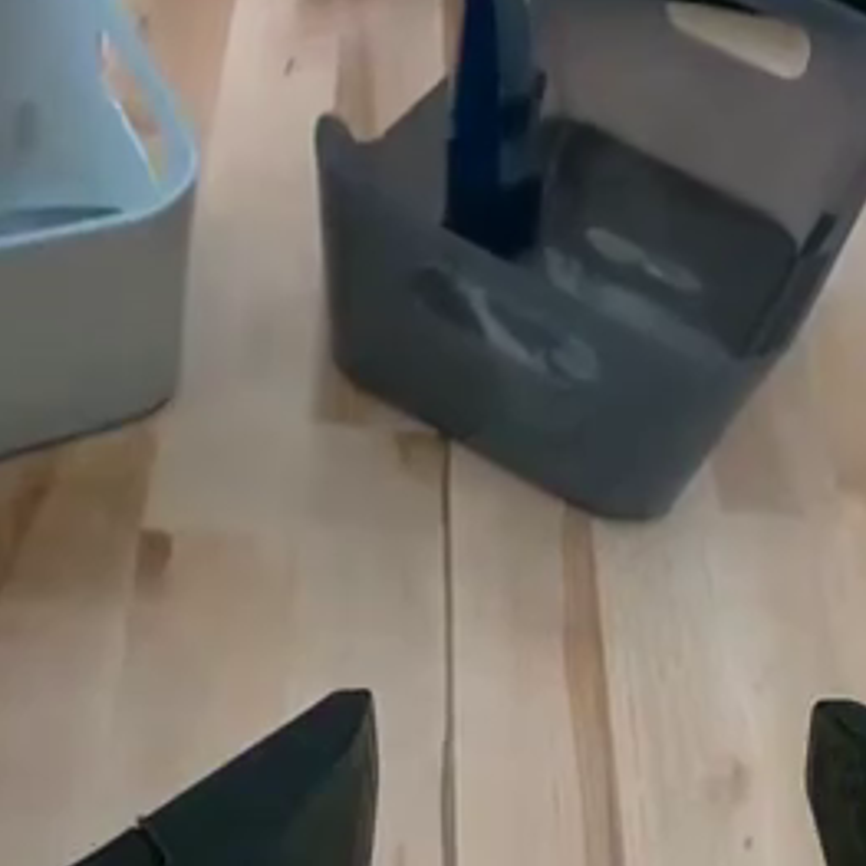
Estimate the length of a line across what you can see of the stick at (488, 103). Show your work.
Actual span ≈ 2.4 cm
Opposite edges: (456, 103), (538, 103)
Apparent span = 538 − 456 = 82 px
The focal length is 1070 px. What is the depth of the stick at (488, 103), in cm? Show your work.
Depth = focal length × actual span / apparent span = 1070 × 2.4 / 82 = 31.3 cm
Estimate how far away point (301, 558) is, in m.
0.30
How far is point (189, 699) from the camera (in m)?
0.27
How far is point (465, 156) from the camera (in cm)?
31.1
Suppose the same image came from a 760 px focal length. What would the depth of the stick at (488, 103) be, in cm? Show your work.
Depth = focal length × actual span / apparent span = 760 × 2.4 / 82 = 22.2 cm
